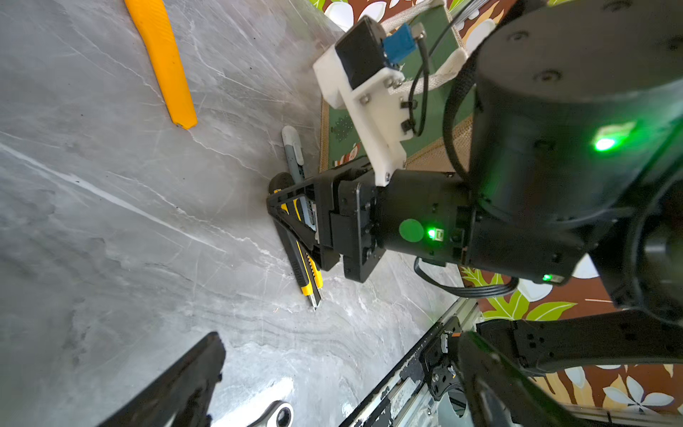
Q1. How far would I have to move to get from the spot at pixel column 414, row 390 to the spot at pixel column 126, row 343 in a straight line, in inches? Return JSON.
A1. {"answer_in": 15.2}

Q2. Estimate the extra distance from the camera to the spot at pixel column 314, row 286 compared with the spot at pixel column 150, row 255. [inches] Return JSON.
A2. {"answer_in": 3.8}

Q3. In this picture, how far from the camera is the spot at pixel column 71, row 52, in inches? Return JSON.
A3. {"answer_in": 7.7}

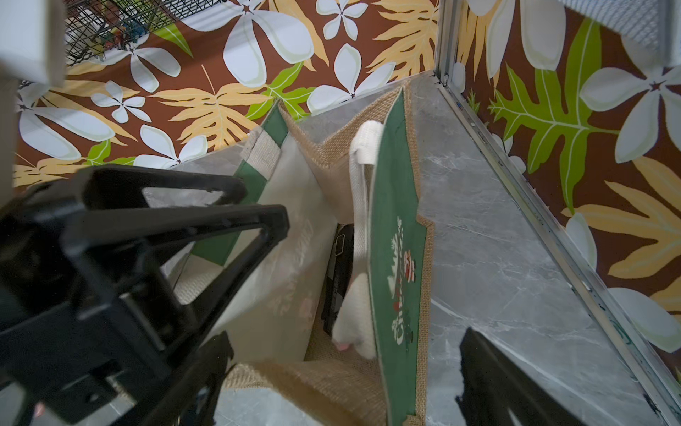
Q4. How far would I have to move to get from the spot at pixel column 435, row 400 to the spot at pixel column 198, row 234 in a straight line, in inches? Return JSON.
A4. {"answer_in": 12.7}

Q5. Estimate the extra distance from the camera to the spot at pixel column 444, row 205 compared with the spot at pixel column 468, row 338. [inches] Return JSON.
A5. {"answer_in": 11.9}

Q6. In this picture, how far from the camera is the spot at pixel column 430, row 18, in inches? Return JSON.
A6. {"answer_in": 20.0}

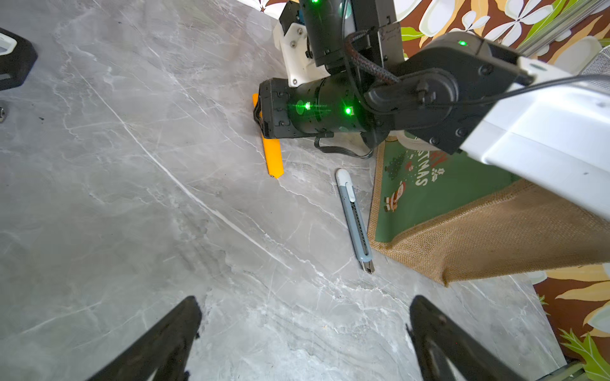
Q7. How far would I have to move to get from the spot at pixel column 522, row 113 to the spot at pixel column 211, row 221 in a straight line, in inches? Return JSON.
A7. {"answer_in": 11.4}

Q8. In this picture, how far from the camera is the spot at pixel column 439, row 103, in inches? Return JSON.
A8. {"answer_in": 5.8}

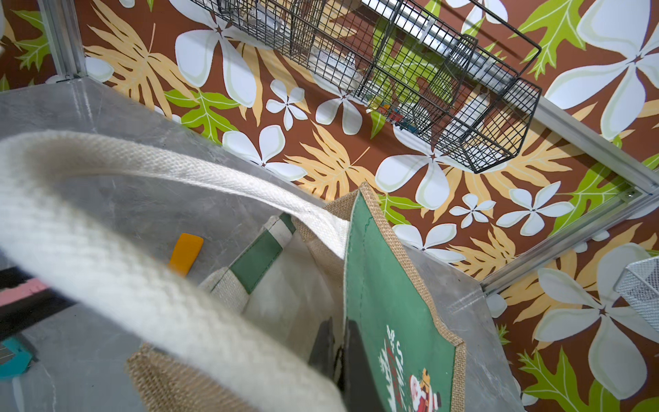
Q9. How far would I have to move to get from the spot at pixel column 519, row 288 to the spot at pixel column 411, row 67 in a straight line, in inches? Return JSON.
A9. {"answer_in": 23.9}

Q10. In this picture, how far from the camera is the spot at pixel column 344, row 27, in inches? Return JSON.
A10. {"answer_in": 16.1}

